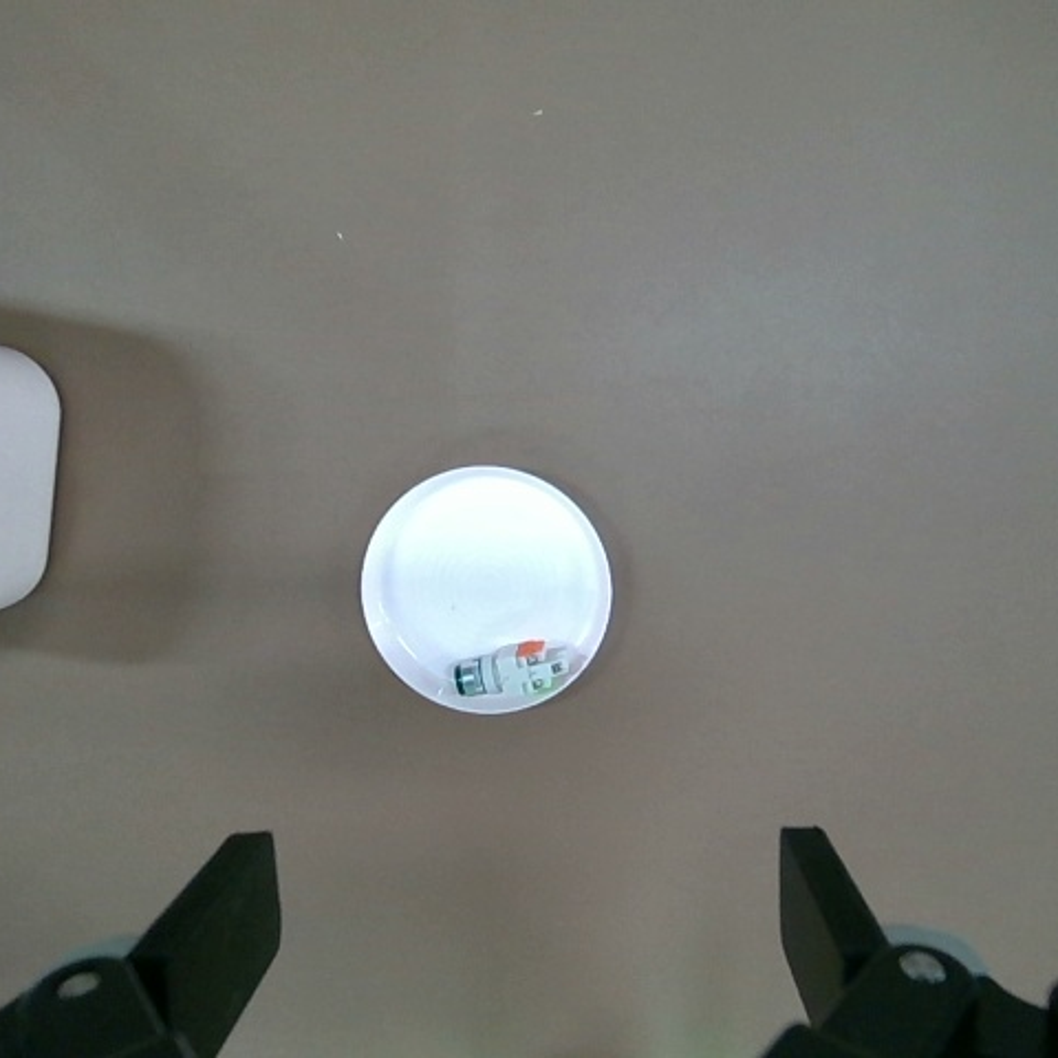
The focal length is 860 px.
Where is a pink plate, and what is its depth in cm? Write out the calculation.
Position in the image: (483, 587)
Opposite edges: (397, 501), (577, 680)
Apparent size = √((577 - 397)² + (680 - 501)²) = 254 px
Actual size ≈ 18.6 cm
Distance = focal length × actual size / apparent size = 860 × 18.6 / 254 = 63.0 cm
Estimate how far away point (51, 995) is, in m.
0.101
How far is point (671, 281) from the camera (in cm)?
61.6
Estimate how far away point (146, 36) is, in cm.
60.8
